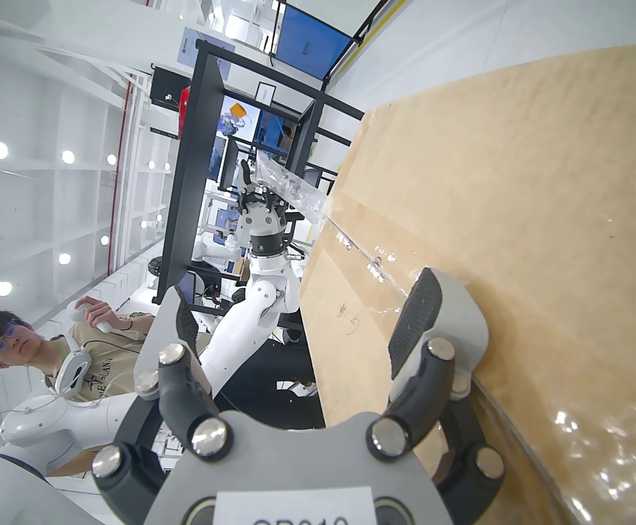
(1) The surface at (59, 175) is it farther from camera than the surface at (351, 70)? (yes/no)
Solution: Yes.
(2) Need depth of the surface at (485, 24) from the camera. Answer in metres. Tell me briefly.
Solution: The z-distance from the camera to the surface at (485, 24) is 1.04 metres.
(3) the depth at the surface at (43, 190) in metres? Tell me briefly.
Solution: The surface at (43, 190) sits 3.23 metres from the camera.
